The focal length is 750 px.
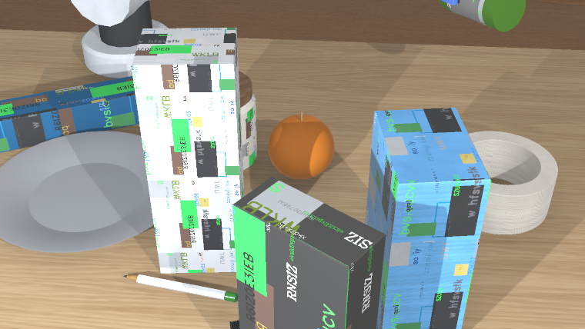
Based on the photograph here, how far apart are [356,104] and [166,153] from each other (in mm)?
365

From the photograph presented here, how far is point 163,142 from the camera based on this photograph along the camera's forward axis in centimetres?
58.7

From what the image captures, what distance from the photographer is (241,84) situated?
75.6 centimetres

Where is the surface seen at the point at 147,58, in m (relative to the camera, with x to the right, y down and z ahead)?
(-0.108, -0.079, 0.555)

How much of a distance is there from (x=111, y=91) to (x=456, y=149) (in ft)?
1.504

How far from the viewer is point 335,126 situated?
2.844 feet

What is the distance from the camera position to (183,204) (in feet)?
2.048

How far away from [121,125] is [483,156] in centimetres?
40.7

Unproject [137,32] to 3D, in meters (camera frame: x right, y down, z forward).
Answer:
(-0.196, -0.167, 0.946)

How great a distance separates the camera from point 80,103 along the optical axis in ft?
2.728

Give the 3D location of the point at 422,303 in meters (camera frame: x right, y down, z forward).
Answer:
(0.101, 0.108, 0.577)

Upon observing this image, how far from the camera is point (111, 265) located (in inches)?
26.75

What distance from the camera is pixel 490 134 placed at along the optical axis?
0.767 metres

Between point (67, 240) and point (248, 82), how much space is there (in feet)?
0.769

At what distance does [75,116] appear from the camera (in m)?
0.832

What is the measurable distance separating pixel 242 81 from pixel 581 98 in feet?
1.435

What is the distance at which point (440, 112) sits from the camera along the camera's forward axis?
579mm

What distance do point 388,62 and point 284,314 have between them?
0.555m
